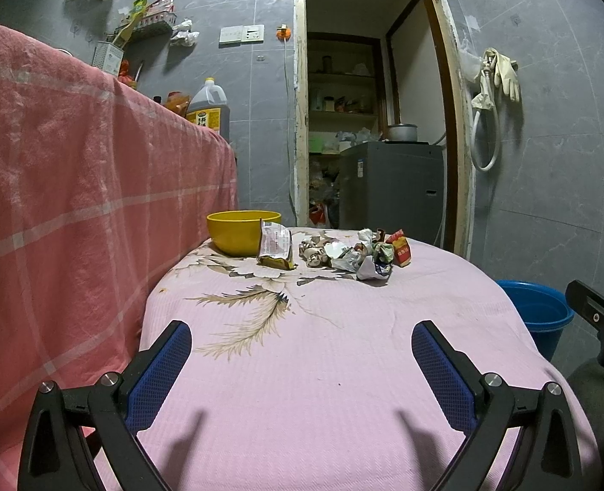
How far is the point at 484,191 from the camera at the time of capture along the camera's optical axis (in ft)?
3.04

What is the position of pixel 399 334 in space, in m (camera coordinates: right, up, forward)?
(0.081, -0.074, 0.198)

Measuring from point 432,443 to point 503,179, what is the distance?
1125mm

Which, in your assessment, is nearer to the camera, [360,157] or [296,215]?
[296,215]

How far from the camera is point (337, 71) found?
6.327 ft

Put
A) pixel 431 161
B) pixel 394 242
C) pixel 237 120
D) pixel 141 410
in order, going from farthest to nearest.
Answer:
pixel 431 161 > pixel 237 120 > pixel 394 242 > pixel 141 410

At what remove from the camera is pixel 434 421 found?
0.357 feet

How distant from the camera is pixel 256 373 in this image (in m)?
0.16

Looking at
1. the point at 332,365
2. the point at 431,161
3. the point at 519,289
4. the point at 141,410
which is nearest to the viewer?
the point at 141,410

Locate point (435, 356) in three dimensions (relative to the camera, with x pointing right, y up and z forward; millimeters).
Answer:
(52, -42, 85)

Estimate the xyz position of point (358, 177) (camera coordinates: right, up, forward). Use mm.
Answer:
(309, 366, 1367)

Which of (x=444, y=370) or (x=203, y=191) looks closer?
(x=444, y=370)

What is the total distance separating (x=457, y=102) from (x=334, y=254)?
1.03 metres

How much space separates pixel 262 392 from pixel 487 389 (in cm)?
12.6

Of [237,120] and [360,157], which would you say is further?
[360,157]

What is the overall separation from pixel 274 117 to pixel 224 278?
719 millimetres

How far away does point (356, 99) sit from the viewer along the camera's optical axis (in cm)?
200.1

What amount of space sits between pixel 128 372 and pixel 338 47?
2.61 metres

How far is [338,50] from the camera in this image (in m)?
1.88

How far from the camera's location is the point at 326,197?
188.1 centimetres

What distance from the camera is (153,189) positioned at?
11.57 inches

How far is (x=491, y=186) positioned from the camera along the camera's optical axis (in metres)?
0.91

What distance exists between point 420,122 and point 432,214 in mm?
697
